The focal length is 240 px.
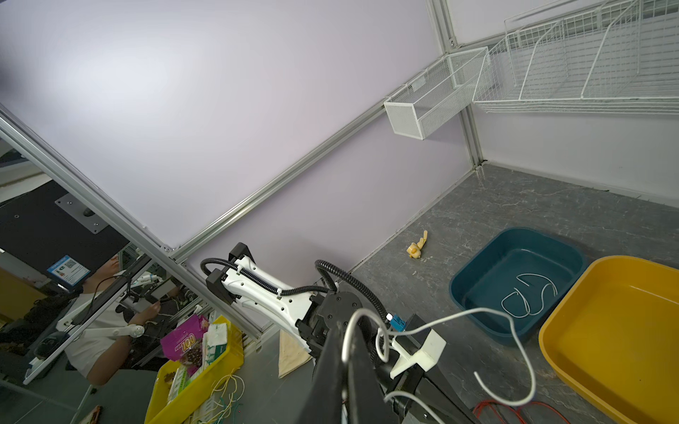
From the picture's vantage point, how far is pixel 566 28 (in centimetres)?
49.0

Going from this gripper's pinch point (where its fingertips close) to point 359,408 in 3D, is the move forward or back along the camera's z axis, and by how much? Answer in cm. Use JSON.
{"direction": "back", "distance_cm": 3.6}

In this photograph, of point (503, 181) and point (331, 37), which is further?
point (503, 181)

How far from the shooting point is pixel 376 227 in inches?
34.63

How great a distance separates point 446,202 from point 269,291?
66.0 cm

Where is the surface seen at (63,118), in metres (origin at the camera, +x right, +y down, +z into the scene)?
(-0.595, -0.170, 0.504)

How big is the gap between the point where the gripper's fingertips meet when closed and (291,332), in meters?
0.389

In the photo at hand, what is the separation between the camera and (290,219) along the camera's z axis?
75.8 centimetres

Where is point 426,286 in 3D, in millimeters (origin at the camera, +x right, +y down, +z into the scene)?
(227, 211, 651)

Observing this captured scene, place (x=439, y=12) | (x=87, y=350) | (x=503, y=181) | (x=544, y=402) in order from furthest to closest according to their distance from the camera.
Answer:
1. (x=87, y=350)
2. (x=503, y=181)
3. (x=439, y=12)
4. (x=544, y=402)

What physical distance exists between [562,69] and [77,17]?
40.85 inches

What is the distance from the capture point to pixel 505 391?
0.423 meters

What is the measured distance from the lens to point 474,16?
2.145 ft

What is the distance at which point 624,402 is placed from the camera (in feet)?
1.144

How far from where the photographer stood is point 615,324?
41.0 cm

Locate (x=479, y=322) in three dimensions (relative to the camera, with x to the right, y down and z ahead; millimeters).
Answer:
(263, 216, 461)

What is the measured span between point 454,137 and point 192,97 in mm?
846

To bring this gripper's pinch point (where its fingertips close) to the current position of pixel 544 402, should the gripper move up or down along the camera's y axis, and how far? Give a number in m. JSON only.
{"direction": "down", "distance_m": 0.257}

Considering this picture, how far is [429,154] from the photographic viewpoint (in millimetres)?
875

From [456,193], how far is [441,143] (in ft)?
0.588

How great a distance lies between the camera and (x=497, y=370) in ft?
1.475

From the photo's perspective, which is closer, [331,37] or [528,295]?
[528,295]

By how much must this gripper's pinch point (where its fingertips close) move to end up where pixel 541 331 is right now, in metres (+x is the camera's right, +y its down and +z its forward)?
(0.338, 0.153, 0.310)

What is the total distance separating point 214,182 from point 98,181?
9.47 inches

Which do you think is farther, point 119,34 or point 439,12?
point 439,12

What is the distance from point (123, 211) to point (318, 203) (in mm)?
499

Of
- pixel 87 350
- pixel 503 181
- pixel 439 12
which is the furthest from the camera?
pixel 87 350
